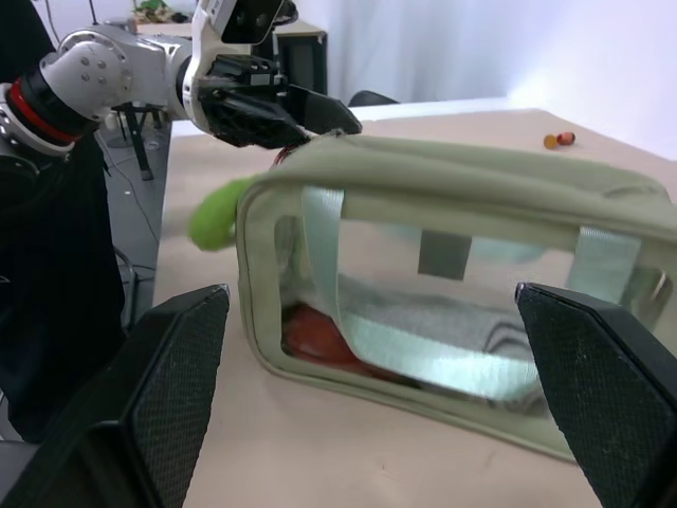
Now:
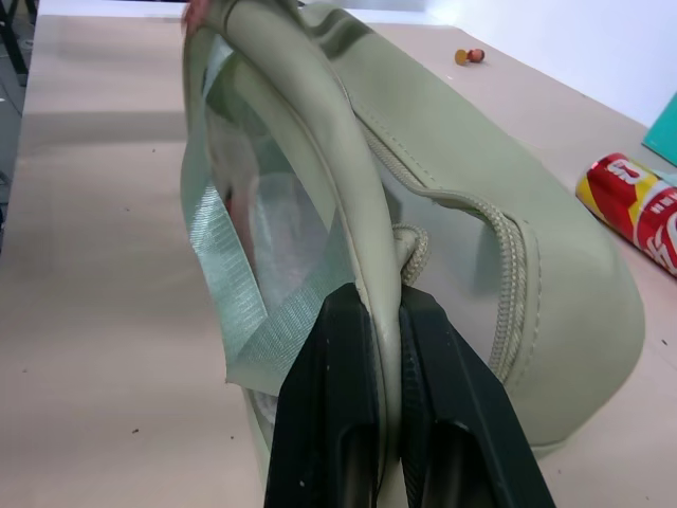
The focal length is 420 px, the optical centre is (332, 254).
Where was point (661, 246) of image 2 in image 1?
out of view
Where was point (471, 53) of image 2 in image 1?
[560, 137]
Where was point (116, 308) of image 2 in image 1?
[243, 420]
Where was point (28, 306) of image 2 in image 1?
hidden
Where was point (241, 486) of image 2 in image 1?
out of view
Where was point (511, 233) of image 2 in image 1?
moved
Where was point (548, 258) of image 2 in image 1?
moved
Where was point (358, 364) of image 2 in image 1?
on the gripper
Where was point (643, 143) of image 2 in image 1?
out of view
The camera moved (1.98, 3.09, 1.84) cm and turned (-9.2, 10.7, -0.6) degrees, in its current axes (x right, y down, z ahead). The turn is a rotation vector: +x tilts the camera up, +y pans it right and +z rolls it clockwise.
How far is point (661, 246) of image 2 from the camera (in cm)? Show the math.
Same point in image 1: out of view, so can't triangulate
Estimated depth: about 33.0 cm
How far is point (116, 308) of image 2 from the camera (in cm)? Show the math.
Same point in image 1: (243, 420)
Lens distortion: small
Corrected for the turn = (243, 420) rotated by (9.2, -10.7, 0.6) degrees = (162, 352)
Disparity in x = 162 - 116 = 46 px
Pixels from centre = 162 - 332 = -170 px
Depth = (focal length * move right - pixels from centre * move ahead) / disparity = (420 * 1.98 - (-170) * 1.84) / 46 = (831.6 - (-312.8)) / 46 = 1144.4 / 46 = 24.9 cm
